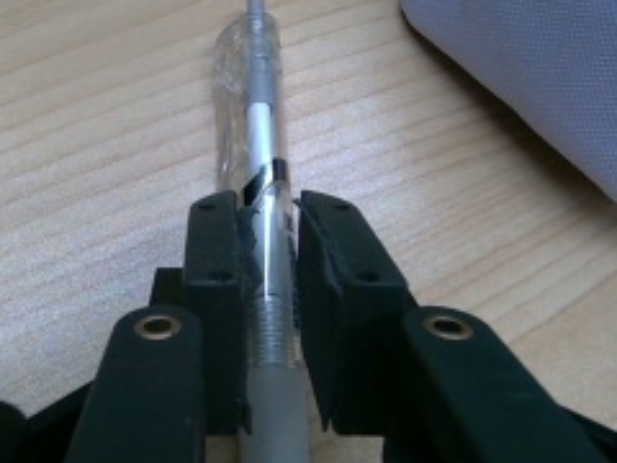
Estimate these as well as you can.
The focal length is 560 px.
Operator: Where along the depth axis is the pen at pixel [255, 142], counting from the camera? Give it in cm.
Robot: 10.4 centimetres
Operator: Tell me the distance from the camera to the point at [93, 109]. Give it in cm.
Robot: 12.5 centimetres
